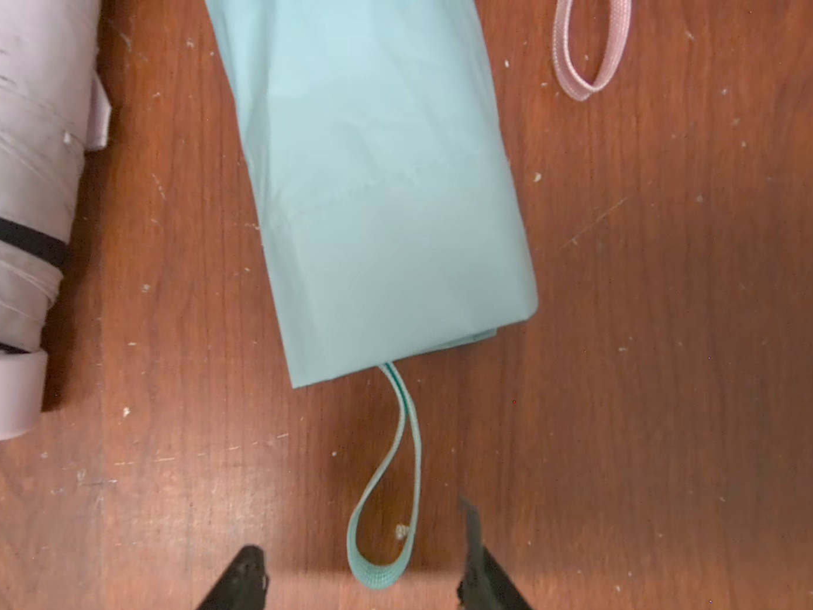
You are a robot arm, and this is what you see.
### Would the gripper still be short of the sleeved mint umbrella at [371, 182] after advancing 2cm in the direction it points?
Yes

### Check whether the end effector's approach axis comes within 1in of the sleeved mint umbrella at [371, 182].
No

